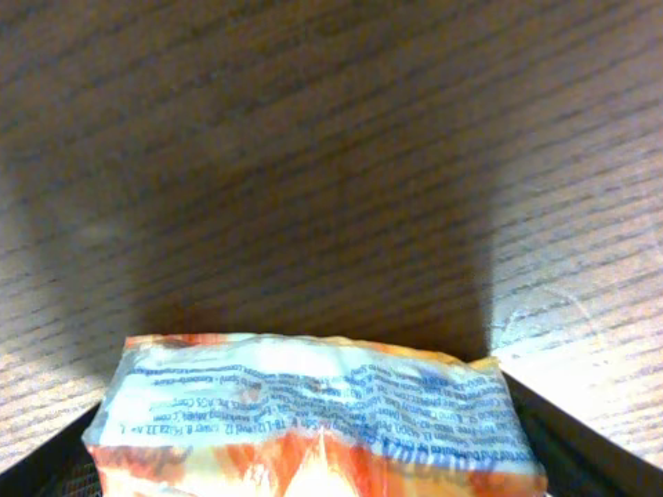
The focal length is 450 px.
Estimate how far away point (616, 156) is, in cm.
7.3
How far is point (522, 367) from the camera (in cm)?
9.4
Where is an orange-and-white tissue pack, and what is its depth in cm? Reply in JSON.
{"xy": [242, 414], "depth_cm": 7.1}
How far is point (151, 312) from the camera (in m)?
0.087
